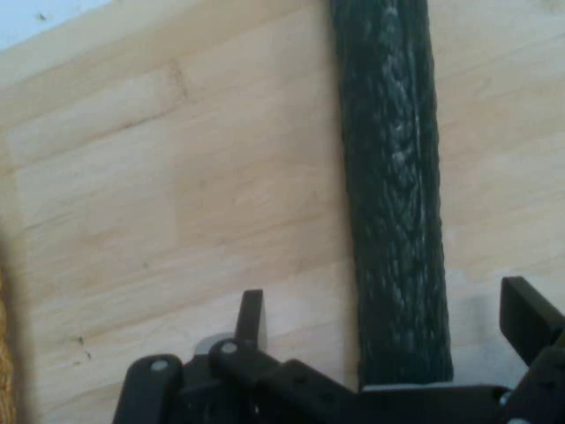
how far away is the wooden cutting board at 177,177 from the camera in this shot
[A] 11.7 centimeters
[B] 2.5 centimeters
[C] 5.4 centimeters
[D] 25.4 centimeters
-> D
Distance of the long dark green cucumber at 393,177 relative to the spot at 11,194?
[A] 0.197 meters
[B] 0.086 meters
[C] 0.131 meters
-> A
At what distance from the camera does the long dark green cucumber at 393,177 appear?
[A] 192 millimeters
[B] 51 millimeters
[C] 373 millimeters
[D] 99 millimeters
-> A
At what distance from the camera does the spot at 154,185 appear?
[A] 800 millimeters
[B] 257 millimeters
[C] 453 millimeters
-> B
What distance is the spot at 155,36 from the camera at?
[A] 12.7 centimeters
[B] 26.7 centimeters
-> B
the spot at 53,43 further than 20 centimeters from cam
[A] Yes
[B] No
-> A
